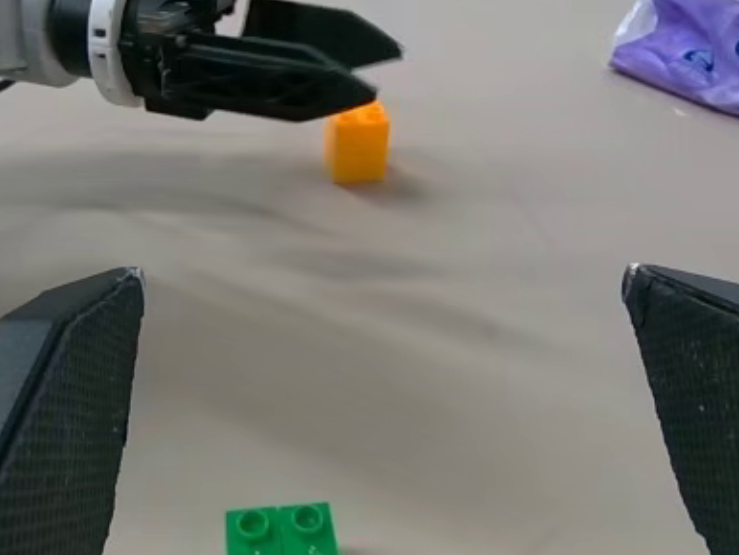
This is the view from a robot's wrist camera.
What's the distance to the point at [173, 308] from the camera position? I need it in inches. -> 13.2 in.
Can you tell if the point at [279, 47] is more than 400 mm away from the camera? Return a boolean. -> False
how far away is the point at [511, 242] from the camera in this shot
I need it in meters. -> 0.402 m.
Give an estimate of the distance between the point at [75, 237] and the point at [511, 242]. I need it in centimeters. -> 22.2 cm.
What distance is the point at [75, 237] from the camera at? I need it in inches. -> 14.5 in.
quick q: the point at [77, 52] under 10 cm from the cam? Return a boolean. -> False
